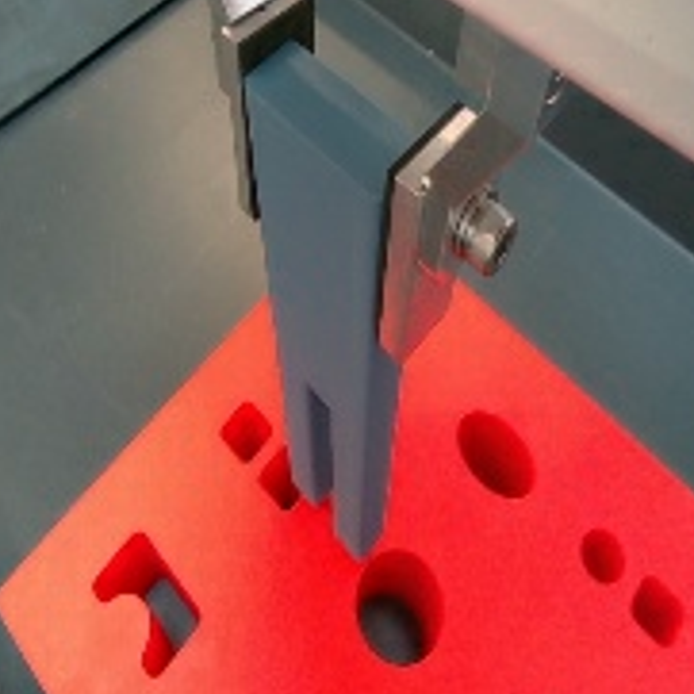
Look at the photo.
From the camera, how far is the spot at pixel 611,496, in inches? Its depth is about 10.4 inches.
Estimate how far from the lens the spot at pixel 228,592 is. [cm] Maybe 23.8 centimeters.
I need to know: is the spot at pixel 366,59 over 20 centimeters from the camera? Yes
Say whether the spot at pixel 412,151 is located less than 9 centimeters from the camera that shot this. No
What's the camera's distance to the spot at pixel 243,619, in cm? I'd estimate 23.4 centimeters.
